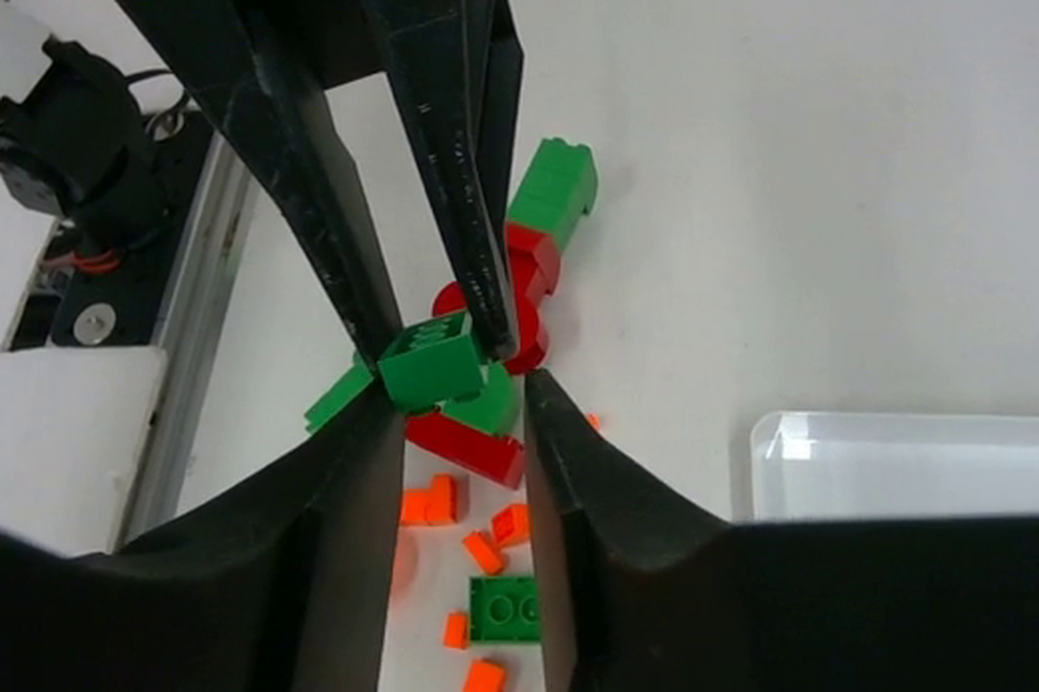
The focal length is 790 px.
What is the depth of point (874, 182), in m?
0.476
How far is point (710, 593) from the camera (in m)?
0.038
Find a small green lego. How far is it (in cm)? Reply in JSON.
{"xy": [499, 409], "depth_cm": 41.5}
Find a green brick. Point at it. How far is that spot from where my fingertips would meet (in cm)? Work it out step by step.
Where the fingertips would meet: pixel (464, 389), depth ≈ 14.9 cm
Green brick: pixel (503, 601), depth ≈ 38.9 cm
Ahead = object depth − fingertip depth = 38.9 − 14.9 = 24.0 cm
Right of the fingertips ≈ 1.1 cm
Down from the fingertips ≈ 13.6 cm
Distance = √(ahead² + right² + down²) = √(24.0² + 1.1² + 13.6²) = 27.6 cm
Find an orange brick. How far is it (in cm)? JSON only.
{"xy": [485, 679], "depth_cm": 36.9}
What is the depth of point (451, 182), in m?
0.138
